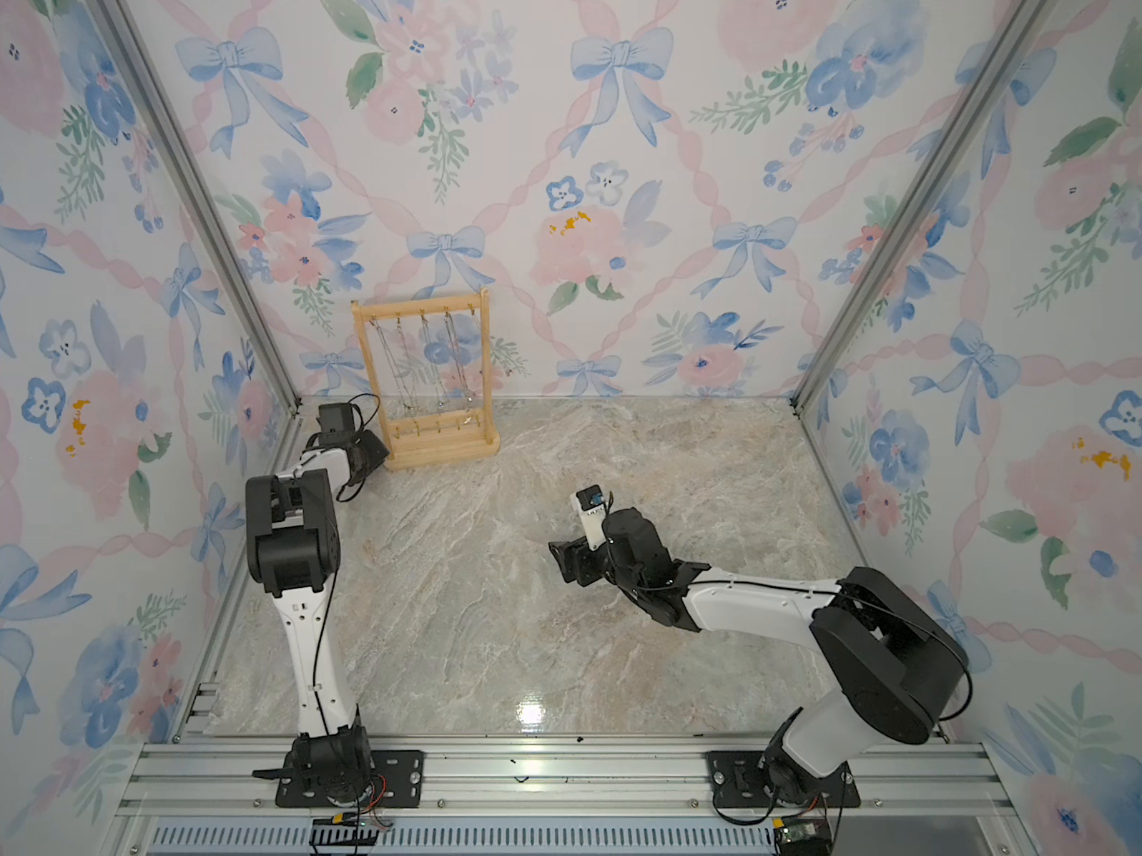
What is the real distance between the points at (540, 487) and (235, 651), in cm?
60.7
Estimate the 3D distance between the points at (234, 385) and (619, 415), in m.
0.81
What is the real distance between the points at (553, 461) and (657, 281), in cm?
41.3
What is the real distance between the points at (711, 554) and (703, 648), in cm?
18.2
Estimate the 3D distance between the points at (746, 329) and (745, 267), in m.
0.16
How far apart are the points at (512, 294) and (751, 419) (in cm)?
60.4
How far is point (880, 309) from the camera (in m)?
1.01
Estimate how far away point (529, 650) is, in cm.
87.7
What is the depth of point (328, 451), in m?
0.81
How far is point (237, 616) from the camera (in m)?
0.93
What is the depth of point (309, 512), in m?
0.62
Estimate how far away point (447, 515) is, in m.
1.04
